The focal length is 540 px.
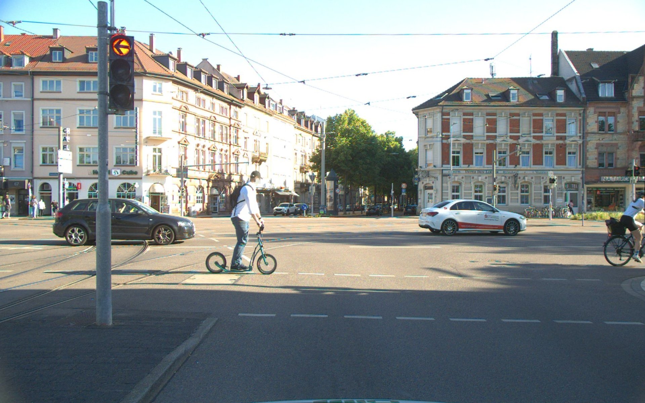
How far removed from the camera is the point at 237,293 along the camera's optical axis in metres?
8.34

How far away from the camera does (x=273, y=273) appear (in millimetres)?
10641

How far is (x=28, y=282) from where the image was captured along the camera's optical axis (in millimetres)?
9185

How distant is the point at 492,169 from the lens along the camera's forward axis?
5291 centimetres

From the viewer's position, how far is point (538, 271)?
461 inches

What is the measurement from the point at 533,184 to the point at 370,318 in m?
55.6

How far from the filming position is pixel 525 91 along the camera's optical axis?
198 ft

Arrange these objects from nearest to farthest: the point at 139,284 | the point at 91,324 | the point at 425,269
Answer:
the point at 91,324 → the point at 139,284 → the point at 425,269

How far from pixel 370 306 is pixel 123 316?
129 inches

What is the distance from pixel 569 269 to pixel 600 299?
3.66 meters

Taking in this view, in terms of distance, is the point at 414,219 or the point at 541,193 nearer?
the point at 414,219

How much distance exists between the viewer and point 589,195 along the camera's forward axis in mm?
58630

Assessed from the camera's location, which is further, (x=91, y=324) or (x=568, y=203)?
(x=568, y=203)

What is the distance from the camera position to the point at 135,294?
8101mm

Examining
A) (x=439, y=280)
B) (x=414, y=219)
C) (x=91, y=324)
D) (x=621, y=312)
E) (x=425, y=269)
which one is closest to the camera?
(x=91, y=324)

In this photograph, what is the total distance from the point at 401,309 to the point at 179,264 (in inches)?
236

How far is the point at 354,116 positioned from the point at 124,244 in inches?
2183

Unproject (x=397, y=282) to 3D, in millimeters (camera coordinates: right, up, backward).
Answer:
(1270, -1462, -9895)

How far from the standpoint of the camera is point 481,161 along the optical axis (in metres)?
58.7

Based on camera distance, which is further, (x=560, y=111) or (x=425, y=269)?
(x=560, y=111)

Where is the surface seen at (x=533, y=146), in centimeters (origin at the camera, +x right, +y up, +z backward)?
(2204, 526, -5812)

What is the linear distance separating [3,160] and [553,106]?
58.2 metres

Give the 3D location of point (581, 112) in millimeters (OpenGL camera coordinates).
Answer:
(27156, 8729, -58101)
